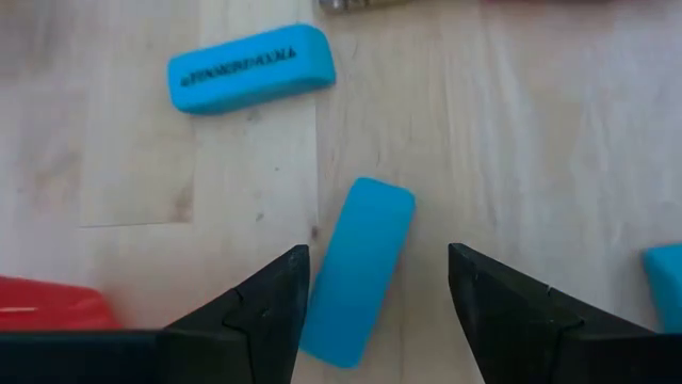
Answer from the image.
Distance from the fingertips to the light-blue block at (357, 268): 7 mm.
